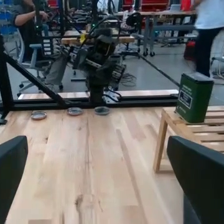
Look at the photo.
distance camera the tin at [194, 96]
Round it. -> 37 centimeters.
From this vantage point, how far off is the surface at [131, 89]? Round it. -> 305 centimeters.
I'm checking: the surface at [154, 10] further than 360 centimeters from the camera? (yes/no) -> Yes.
Which is closer to the camera if you compare the surface at [121, 98] and the surface at [201, 200]? -> The surface at [201, 200].
